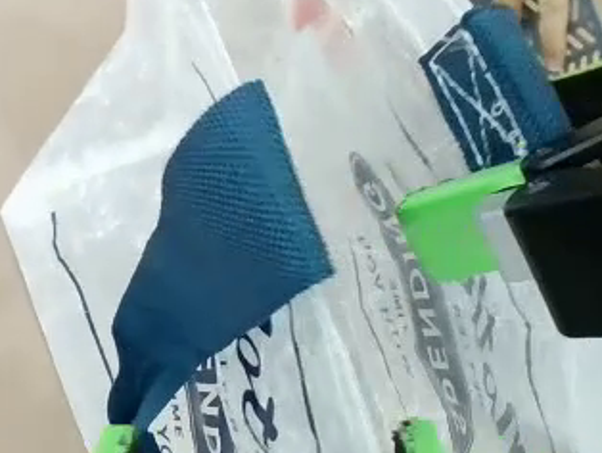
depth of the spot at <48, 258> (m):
0.370
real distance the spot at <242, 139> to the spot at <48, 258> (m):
0.273
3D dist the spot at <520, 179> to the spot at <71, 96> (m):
0.328
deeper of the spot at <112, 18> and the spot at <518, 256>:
spot at <112, 18>
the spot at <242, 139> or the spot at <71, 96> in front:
spot at <242, 139>
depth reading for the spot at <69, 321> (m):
0.371
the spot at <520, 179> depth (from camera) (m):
0.120
